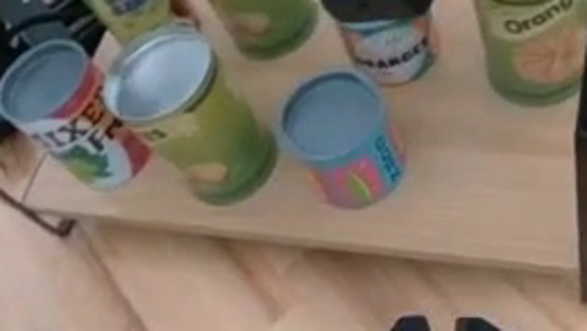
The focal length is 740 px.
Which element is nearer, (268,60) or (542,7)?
(542,7)

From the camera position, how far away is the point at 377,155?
0.43m

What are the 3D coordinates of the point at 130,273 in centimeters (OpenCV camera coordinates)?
(-11.7, 7.9, 55.2)

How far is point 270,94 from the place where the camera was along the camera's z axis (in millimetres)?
535

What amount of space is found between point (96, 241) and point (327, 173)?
0.23 meters

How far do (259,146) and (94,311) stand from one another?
7.11 inches

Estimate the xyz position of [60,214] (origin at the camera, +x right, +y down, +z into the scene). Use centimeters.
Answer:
(-16.6, 3.6, 55.5)

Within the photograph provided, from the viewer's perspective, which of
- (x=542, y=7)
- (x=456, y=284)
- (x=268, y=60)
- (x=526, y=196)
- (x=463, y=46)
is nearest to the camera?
(x=542, y=7)

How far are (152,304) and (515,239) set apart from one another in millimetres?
261

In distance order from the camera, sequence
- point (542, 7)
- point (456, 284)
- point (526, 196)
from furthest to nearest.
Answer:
point (456, 284), point (526, 196), point (542, 7)

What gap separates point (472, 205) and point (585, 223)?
10.3cm

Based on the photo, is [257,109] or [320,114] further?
[257,109]

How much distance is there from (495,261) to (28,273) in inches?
14.34

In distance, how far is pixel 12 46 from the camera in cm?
64.9

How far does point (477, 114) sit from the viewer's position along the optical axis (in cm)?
46.3

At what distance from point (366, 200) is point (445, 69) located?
11.0 centimetres

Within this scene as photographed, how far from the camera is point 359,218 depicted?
1.489ft

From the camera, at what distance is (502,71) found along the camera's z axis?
0.45 meters

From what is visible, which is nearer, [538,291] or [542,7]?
[542,7]

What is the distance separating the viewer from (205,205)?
1.648 ft

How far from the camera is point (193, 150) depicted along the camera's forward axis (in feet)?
1.47

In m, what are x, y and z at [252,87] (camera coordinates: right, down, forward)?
(-0.027, -0.055, 0.545)

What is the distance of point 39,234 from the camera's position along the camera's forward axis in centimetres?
60.5
